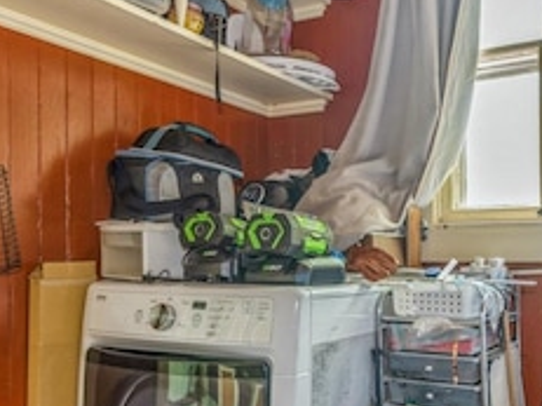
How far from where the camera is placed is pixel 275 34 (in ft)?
7.15

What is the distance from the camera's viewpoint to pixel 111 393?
1.49 meters

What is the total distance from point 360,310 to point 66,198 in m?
0.86

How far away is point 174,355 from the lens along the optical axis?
137 cm

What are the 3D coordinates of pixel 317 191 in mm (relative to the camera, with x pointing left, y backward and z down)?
(-168, -1921, -31)

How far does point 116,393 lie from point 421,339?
2.44ft

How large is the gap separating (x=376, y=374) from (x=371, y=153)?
0.81m

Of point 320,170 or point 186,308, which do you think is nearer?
point 186,308

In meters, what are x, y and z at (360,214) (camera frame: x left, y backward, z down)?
(-0.28, -1.79, 0.04)

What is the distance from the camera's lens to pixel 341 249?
5.91 feet

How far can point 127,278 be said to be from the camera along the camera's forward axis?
1.65 meters

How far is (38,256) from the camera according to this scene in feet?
5.52

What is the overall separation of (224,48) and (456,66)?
0.72 metres

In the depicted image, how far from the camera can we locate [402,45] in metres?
2.02

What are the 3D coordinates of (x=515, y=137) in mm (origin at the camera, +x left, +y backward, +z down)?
(-842, -1923, -226)

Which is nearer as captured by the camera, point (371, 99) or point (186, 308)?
point (186, 308)

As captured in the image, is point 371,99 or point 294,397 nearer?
point 294,397

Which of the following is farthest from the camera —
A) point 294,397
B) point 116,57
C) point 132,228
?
point 116,57

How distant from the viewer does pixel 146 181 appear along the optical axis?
5.47 feet

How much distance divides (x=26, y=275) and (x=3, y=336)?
158 mm

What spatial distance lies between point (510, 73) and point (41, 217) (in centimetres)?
150

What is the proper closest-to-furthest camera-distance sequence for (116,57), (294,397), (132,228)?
(294,397) < (132,228) < (116,57)

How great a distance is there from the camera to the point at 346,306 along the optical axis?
4.49ft
